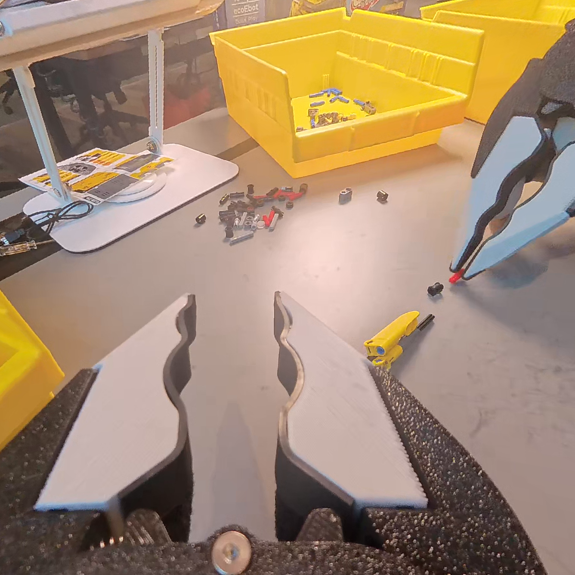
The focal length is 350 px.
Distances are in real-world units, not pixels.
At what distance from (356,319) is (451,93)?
323 mm

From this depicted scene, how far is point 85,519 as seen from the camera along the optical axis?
51 mm

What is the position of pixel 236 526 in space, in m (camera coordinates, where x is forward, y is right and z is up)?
(0.151, -0.025, -0.116)

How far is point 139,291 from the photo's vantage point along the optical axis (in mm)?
279

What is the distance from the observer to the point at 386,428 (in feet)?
0.254

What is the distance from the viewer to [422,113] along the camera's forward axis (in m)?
0.414

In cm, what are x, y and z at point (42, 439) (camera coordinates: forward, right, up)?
(6.4, -5.2, -3.3)

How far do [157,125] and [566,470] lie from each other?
0.490 meters

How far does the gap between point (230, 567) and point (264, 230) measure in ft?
1.032

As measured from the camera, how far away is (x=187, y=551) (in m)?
0.045

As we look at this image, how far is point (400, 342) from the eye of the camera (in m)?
0.239

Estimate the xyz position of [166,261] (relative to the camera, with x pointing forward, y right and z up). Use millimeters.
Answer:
(309, -113, 20)

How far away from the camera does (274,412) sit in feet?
0.648

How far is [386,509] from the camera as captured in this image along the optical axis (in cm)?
6.0

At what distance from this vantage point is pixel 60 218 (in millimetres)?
353
